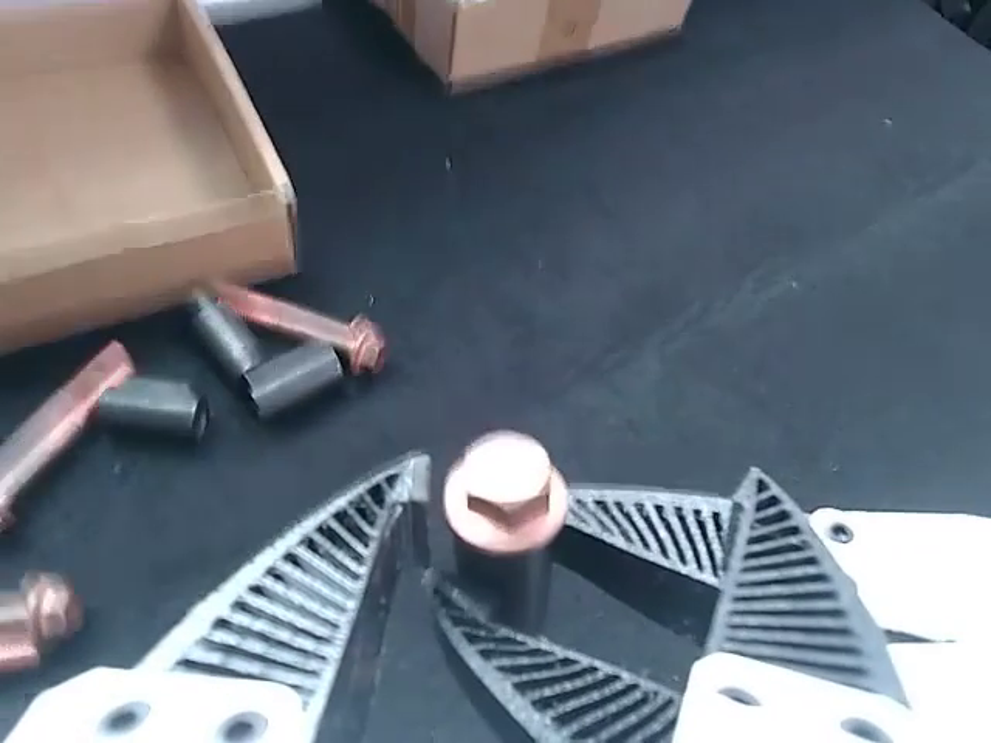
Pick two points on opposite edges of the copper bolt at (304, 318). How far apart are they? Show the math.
Physical size ≈ 6.4 cm
Opposite edges: (238, 286), (384, 357)
Apparent size = sqrt((384 - 238)^2 + (357 - 286)^2) = 162 px
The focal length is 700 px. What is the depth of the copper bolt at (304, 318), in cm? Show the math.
Distance = focal length * physical size / apparent size = 700 * 6.4 / 162 = 27.7 cm
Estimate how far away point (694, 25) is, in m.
0.42
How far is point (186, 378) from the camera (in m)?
0.27
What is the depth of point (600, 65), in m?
0.39
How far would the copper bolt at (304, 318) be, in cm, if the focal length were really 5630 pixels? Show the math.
Distance = focal length * physical size / apparent size = 5630 * 6.4 / 162 = 222.4 cm
